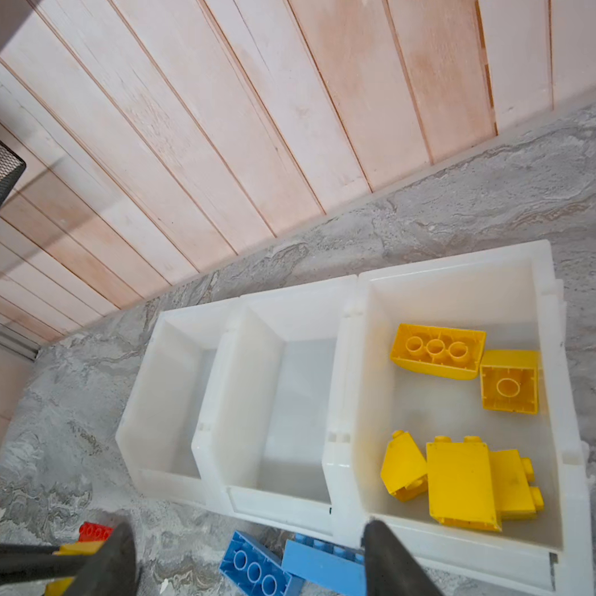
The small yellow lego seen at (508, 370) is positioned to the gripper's right.
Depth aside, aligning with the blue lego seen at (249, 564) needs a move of 0.4cm right and 21.0cm down.
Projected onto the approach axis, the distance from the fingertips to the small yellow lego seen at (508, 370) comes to 15.4cm.
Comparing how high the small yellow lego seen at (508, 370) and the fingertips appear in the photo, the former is higher.
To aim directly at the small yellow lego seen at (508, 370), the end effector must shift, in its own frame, down.
